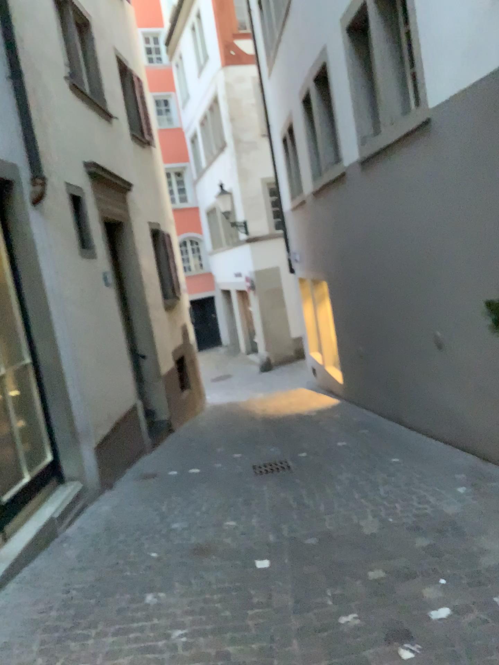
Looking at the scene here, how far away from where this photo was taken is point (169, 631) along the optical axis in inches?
105

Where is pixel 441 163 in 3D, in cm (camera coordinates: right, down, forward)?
(149, -124, 430)

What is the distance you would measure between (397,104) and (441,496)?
3241 mm

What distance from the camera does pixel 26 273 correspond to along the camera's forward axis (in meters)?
4.68

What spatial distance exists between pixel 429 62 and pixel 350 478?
3.32 metres

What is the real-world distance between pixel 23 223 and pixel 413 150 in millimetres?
3308

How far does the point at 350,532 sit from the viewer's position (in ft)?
11.5

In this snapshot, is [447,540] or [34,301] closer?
[447,540]

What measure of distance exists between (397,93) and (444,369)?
241cm

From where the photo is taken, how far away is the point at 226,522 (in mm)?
4074

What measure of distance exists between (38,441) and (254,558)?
2.25 m

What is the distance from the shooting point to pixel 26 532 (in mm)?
4027

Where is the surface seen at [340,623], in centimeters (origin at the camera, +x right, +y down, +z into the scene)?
(41, 133, 250)

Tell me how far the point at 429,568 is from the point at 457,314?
2.25 meters

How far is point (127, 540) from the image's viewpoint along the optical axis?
3941 mm

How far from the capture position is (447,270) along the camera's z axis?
452 centimetres

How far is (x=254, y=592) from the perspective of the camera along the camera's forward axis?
2928 mm

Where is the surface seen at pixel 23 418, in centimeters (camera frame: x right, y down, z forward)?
(-178, 74, 442)

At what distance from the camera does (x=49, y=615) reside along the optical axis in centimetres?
295

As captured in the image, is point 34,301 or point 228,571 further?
point 34,301
